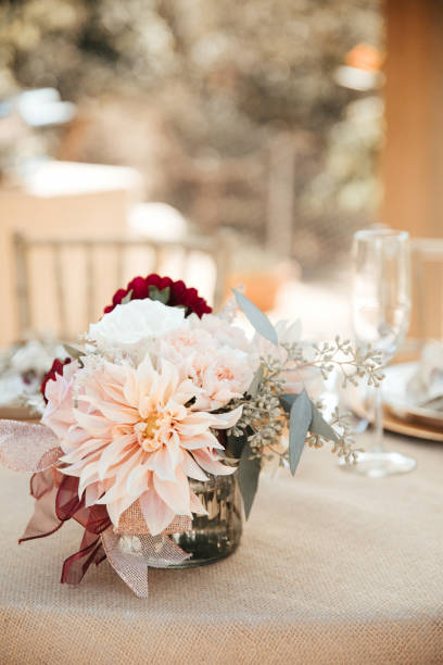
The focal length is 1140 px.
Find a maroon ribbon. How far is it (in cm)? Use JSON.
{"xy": [61, 511], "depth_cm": 78.7}
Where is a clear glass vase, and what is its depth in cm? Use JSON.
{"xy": [213, 524], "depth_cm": 82.4}
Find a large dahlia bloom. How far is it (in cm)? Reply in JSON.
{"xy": [136, 438], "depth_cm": 74.9}
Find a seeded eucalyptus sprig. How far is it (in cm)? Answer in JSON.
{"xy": [292, 406], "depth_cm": 79.2}
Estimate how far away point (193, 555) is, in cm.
81.8
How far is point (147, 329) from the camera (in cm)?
76.9
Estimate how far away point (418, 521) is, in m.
0.889
